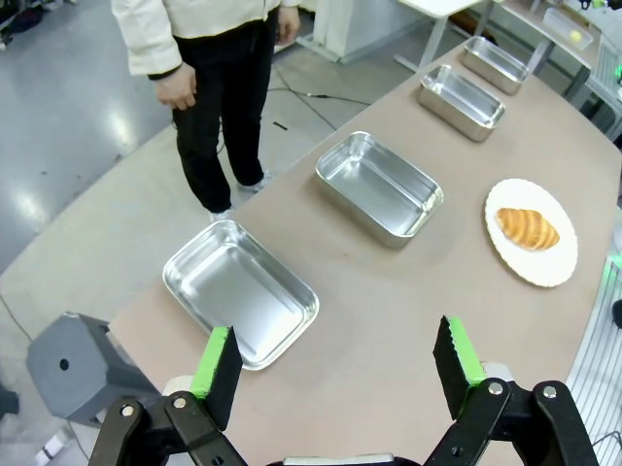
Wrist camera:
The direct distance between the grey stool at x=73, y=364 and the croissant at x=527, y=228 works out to 87.5 centimeters.
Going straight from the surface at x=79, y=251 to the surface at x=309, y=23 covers 219.7 centimeters.
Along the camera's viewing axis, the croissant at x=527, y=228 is 54.1 centimeters out.
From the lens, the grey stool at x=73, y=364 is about 53.5 centimeters away.
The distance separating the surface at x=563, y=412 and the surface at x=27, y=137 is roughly 252.3 centimeters.
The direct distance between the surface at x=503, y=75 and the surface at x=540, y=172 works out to 30.1 centimeters.
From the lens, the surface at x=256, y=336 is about 45.6 centimeters away.
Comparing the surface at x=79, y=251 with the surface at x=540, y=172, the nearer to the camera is the surface at x=540, y=172.
